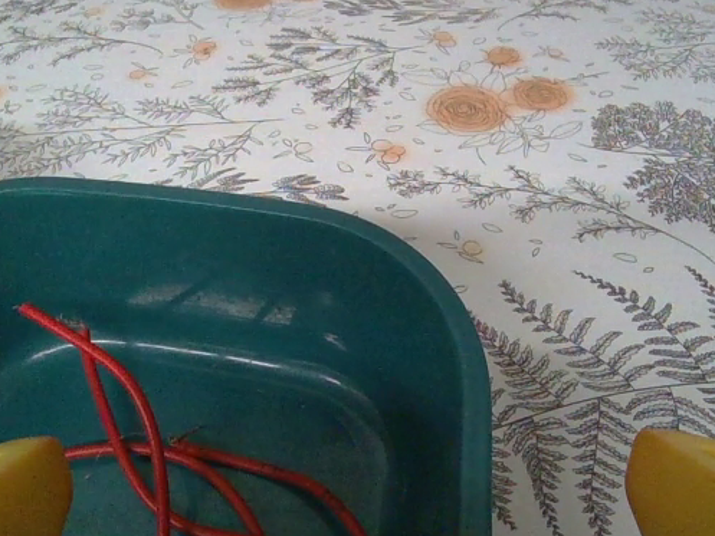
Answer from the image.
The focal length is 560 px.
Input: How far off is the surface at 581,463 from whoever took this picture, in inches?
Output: 6.6 in
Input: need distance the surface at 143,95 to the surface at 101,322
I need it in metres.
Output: 0.159 m
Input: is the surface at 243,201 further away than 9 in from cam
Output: no
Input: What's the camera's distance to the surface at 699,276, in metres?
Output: 0.213 m
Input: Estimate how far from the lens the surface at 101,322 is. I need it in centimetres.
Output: 17.7 cm
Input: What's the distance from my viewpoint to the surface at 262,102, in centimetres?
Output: 28.4 cm
